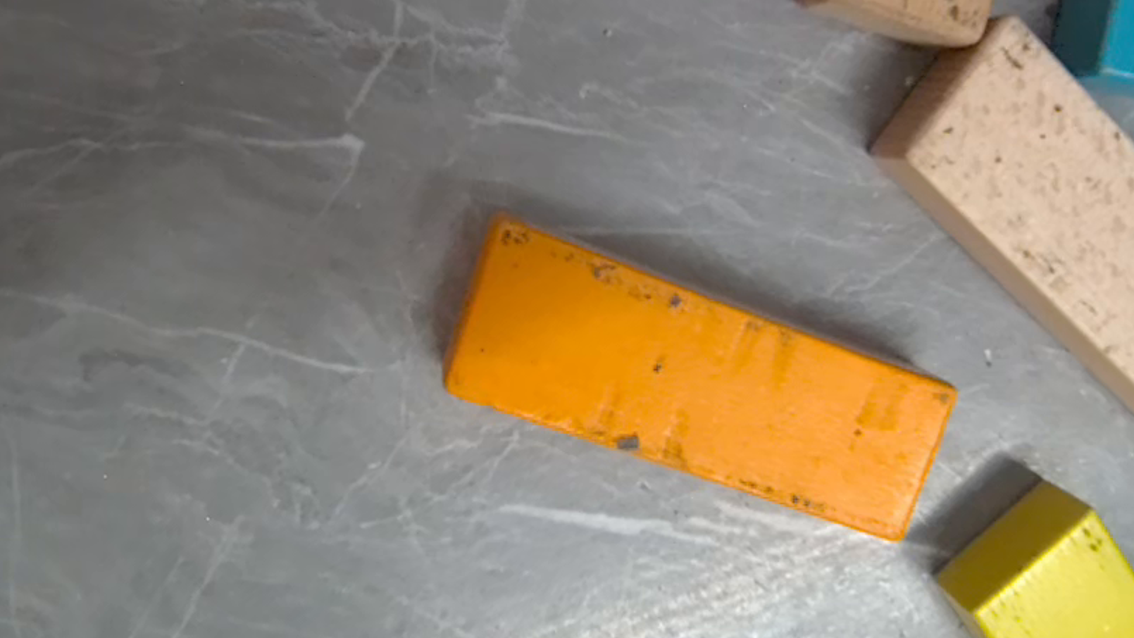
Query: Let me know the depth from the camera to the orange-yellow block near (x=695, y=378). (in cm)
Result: approximately 15.8 centimetres
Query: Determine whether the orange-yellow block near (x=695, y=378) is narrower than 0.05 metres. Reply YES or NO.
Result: YES
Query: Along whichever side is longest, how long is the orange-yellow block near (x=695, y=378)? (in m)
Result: approximately 0.086 metres
